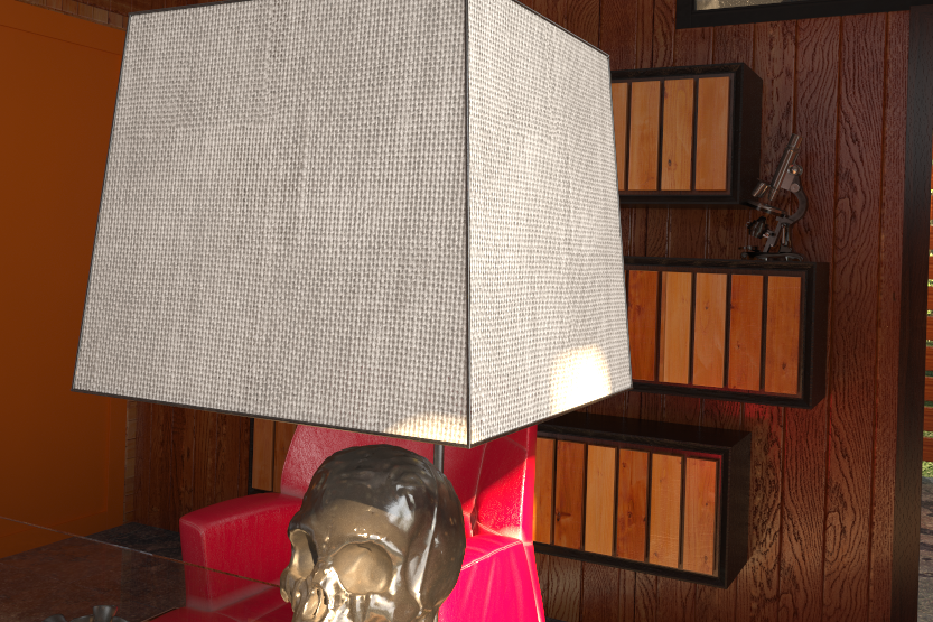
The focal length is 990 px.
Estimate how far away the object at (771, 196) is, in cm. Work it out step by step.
Opposite edges: (793, 133), (780, 259)
True size ≈ 35.5 cm
Size in pixels = √((793 - 780)² + (259 - 133)²) = 127 px
Distance from the camera = focal length × true size / size in pixels = 990 × 35.5 / 127 = 276.7 cm
